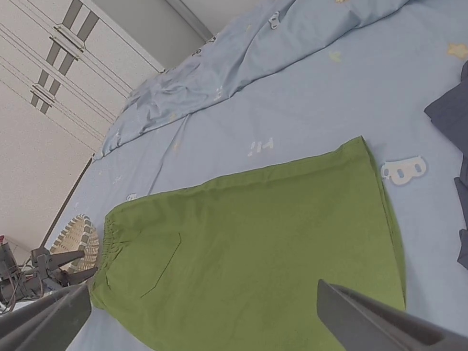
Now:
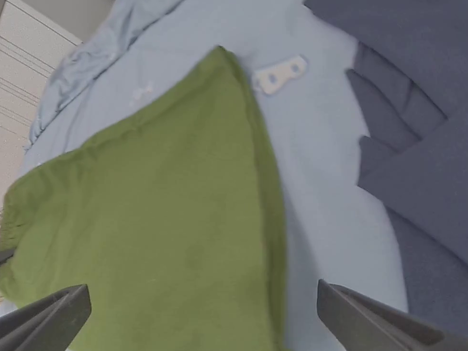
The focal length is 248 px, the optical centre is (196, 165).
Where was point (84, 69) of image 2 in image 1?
[180, 102]
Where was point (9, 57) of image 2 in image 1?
[91, 70]
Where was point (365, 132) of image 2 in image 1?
[464, 226]
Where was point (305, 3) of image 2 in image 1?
[425, 111]
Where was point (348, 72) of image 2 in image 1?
[456, 180]
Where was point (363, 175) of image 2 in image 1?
[461, 256]
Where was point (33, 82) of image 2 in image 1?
[108, 97]
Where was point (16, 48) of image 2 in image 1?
[100, 63]
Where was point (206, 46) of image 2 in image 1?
[333, 122]
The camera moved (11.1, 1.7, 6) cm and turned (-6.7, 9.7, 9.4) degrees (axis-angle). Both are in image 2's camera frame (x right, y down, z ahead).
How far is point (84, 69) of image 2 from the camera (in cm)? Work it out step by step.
In image 1: (180, 102)
Lens distortion: too large to triangulate
Depth ≈ 66.0 cm
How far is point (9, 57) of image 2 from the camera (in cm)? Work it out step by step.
In image 1: (91, 70)
Lens distortion: too large to triangulate
Depth ≈ 125.2 cm
